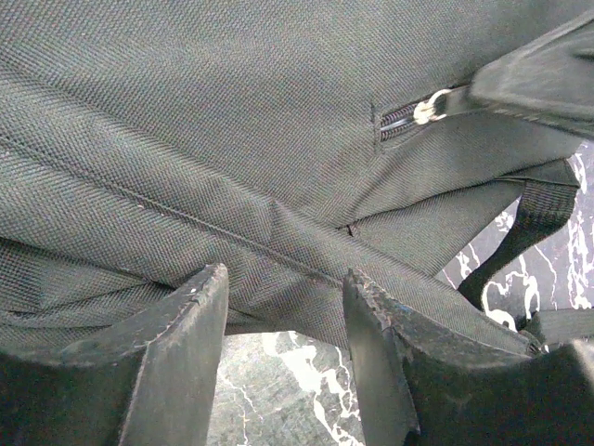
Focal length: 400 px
the silver slider at (x=432, y=105) z distance from camera: 168 millimeters
camera distance difference the spot at pixel (x=344, y=190) vs the spot at pixel (x=380, y=295): 52 millimeters
the spot at pixel (x=222, y=291) camera distance: 130 millimeters
